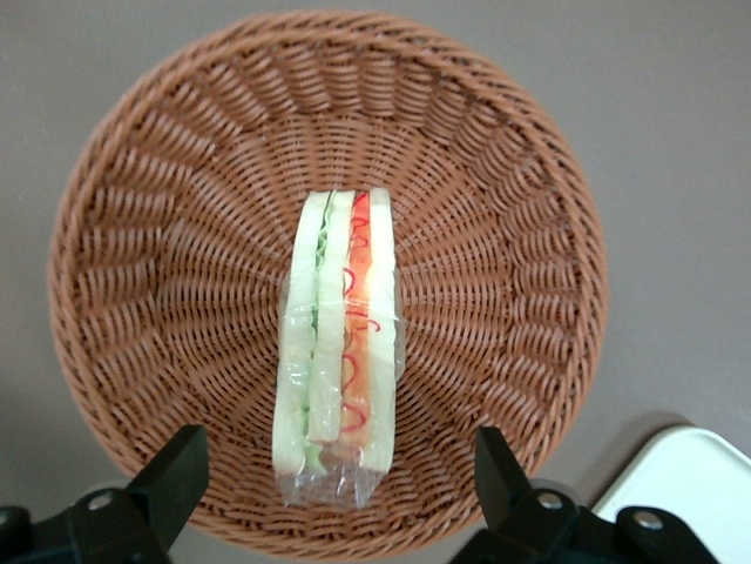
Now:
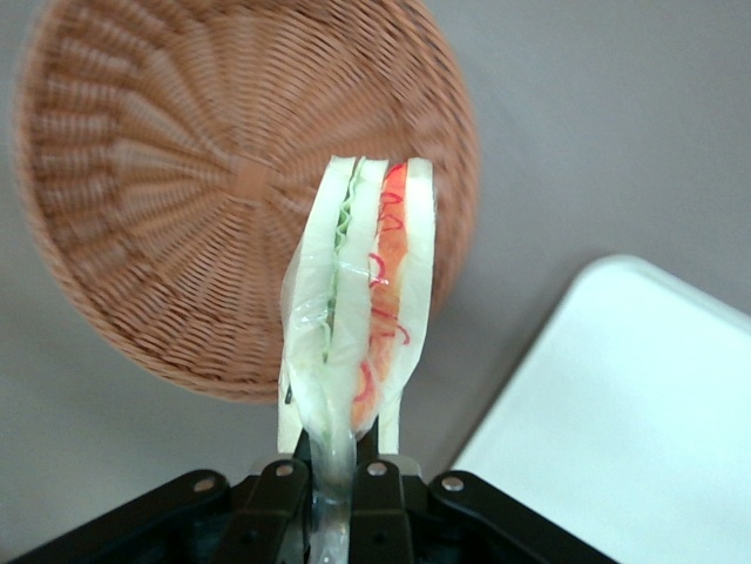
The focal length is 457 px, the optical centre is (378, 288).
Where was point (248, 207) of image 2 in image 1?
hidden
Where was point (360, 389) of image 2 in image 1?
moved
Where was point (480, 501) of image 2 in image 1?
on the gripper
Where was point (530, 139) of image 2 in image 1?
[622, 294]
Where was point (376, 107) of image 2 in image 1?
[480, 240]
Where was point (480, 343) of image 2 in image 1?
hidden
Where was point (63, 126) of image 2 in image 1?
[118, 201]
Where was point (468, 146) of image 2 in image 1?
[598, 311]
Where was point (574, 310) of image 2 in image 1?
[642, 473]
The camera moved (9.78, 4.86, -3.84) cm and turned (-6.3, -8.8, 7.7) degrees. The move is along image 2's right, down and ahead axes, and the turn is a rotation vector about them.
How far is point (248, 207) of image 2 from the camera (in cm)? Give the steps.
In image 1: hidden, so can't triangulate
Depth ≈ 32.4 cm
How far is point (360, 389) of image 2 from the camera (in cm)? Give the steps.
In image 1: it moved, so can't triangulate
Depth ≈ 15.5 cm
